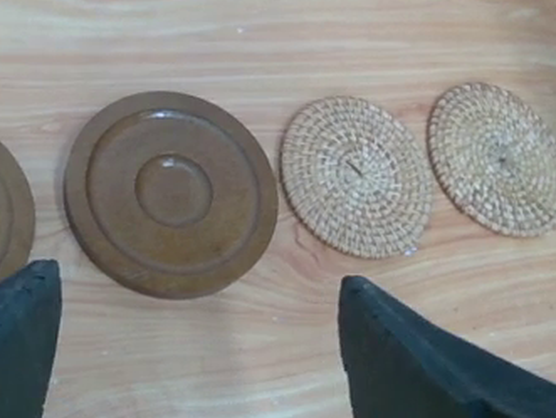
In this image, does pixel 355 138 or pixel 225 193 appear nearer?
pixel 225 193

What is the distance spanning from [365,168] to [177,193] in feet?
0.383

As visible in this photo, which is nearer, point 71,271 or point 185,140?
point 71,271

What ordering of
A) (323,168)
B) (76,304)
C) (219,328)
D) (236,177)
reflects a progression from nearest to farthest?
1. (76,304)
2. (219,328)
3. (236,177)
4. (323,168)

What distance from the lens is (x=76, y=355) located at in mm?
287

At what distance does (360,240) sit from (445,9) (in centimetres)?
20.5

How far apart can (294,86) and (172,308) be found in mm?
158

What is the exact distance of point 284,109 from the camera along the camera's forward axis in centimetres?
38.5

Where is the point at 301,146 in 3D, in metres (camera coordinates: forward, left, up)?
(0.373, -0.012, 0.035)

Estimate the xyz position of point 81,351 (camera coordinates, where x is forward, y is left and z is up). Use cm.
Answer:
(28.8, 8.9, -6.5)

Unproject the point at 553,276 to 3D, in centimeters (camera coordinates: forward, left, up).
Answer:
(42.3, -16.7, -4.1)

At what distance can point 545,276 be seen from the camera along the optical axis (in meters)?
0.420

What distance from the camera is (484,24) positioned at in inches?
19.14

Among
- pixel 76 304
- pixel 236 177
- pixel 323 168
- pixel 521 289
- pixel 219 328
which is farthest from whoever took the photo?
pixel 521 289

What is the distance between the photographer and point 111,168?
1.040ft

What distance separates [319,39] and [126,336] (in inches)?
8.83

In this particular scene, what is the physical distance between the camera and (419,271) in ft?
1.256

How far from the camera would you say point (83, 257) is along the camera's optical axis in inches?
11.96

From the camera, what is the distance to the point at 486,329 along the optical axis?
15.24 inches

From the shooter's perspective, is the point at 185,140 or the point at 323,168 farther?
the point at 323,168

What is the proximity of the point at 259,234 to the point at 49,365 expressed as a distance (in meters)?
0.205

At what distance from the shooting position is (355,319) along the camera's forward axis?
134 mm

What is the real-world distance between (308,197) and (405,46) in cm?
14.8
